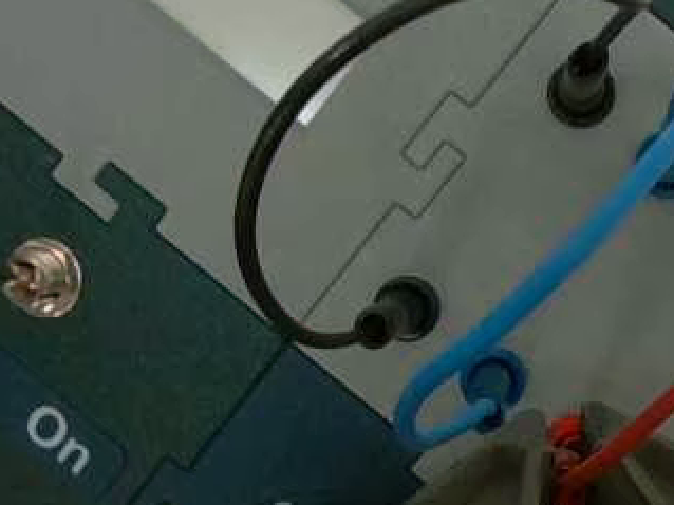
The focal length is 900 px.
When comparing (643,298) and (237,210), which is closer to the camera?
(237,210)

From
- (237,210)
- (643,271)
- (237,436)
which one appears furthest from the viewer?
(237,436)

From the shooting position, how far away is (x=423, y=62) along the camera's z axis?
0.184m

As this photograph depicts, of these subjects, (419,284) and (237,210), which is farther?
(419,284)

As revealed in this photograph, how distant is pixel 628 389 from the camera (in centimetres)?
17.7

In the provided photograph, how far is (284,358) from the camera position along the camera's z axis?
0.195 metres

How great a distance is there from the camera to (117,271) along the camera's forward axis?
0.203m

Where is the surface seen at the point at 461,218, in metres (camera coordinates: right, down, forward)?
(0.026, -0.007, 0.184)

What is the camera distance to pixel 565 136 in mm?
177

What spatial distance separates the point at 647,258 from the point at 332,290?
0.065 meters

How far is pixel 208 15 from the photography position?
0.195 meters

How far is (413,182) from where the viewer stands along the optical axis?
186 millimetres

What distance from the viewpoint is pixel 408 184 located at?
18.6 cm

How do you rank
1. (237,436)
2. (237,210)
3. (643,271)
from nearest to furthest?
(237,210), (643,271), (237,436)

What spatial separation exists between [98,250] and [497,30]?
9.6 cm

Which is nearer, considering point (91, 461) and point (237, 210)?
point (237, 210)

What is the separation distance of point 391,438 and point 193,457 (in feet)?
0.143

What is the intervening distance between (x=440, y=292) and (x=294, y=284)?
3.1 centimetres

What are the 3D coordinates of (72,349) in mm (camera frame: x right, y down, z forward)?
(-55, 21, 206)

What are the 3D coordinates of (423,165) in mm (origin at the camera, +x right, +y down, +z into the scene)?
(19, -18, 185)

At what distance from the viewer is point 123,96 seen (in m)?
0.200

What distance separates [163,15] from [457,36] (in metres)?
0.061
